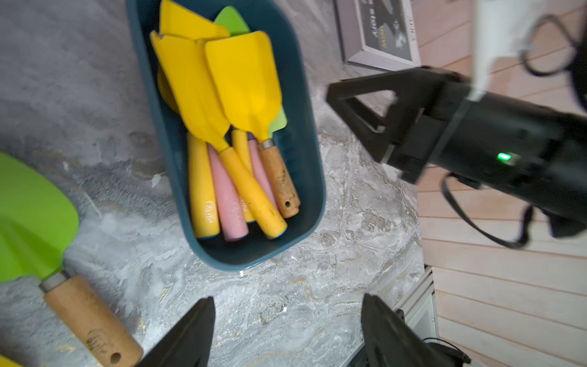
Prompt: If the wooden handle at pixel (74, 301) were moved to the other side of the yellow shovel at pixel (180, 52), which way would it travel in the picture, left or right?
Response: right

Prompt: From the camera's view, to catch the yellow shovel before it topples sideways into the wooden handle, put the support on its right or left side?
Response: left

